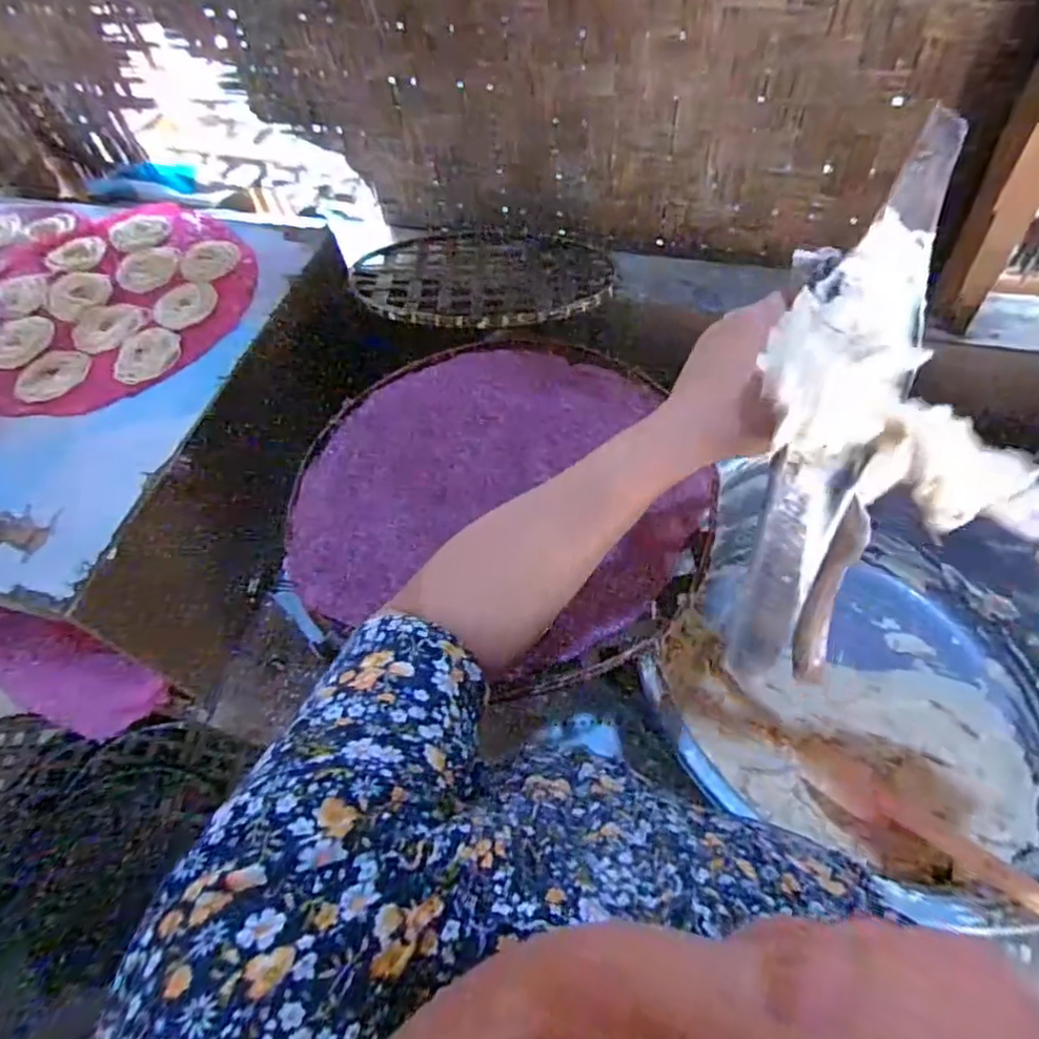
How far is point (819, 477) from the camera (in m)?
0.260
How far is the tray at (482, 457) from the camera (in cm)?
60.4
